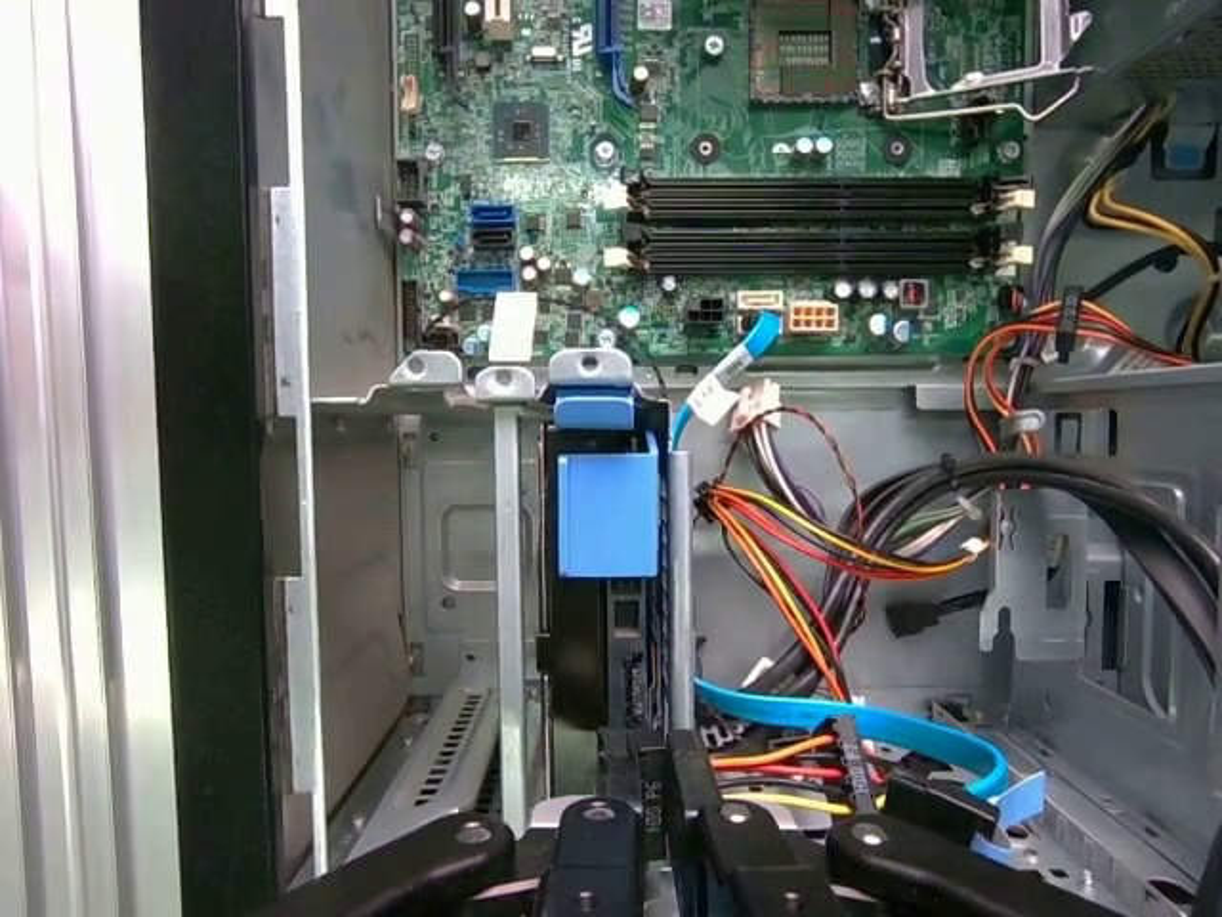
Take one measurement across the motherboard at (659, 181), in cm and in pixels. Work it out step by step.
True size ≈ 23.6 cm
Edges: (398, 181), (1020, 181)
Apparent size = 1020 - 398 = 622 px
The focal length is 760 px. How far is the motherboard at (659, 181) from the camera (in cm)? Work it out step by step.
Depth = focal length · true size / apparent size = 760 · 23.6 / 622 = 28.8 cm
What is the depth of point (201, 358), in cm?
14.1
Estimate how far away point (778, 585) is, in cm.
24.7
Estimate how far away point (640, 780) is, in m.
0.136
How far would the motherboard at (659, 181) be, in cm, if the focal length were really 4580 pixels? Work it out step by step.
Depth = focal length · true size / apparent size = 4580 · 23.6 / 622 = 173.8 cm
